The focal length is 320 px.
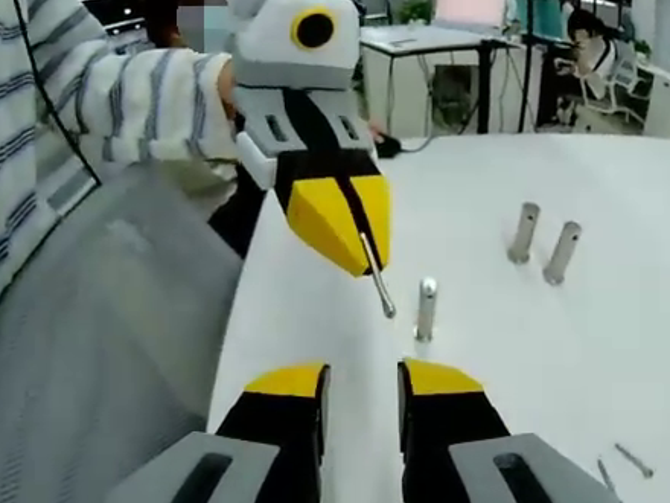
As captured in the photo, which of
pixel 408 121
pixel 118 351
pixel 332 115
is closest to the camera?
pixel 332 115

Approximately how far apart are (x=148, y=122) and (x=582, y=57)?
7.655 ft

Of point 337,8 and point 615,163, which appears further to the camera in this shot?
point 615,163

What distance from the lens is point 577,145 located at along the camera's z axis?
0.47 meters

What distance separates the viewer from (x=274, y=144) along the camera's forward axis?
0.15m

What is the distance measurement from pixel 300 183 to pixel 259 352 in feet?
0.59

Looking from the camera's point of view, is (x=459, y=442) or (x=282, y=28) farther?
(x=282, y=28)

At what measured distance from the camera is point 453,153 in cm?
48.6

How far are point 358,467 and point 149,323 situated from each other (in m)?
0.20

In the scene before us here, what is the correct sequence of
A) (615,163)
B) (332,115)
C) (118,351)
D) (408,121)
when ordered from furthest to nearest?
(408,121)
(615,163)
(118,351)
(332,115)

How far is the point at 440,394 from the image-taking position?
84mm

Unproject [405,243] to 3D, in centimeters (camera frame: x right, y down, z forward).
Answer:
(7.7, -0.9, 34.5)

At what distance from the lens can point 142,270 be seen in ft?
0.83

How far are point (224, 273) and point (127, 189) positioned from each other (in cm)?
13.7

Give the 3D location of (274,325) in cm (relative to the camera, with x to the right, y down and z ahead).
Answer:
(-5.5, 6.8, 28.7)

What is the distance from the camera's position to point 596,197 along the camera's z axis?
35.2cm

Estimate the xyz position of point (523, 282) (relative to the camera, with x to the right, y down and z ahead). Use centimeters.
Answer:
(18.2, 3.4, 27.7)

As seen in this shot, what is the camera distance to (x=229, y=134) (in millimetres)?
249

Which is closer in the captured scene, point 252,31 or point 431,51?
point 252,31

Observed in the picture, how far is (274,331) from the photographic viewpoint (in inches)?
11.09

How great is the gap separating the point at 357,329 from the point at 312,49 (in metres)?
0.22

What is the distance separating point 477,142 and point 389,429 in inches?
19.32

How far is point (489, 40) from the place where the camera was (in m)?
0.47
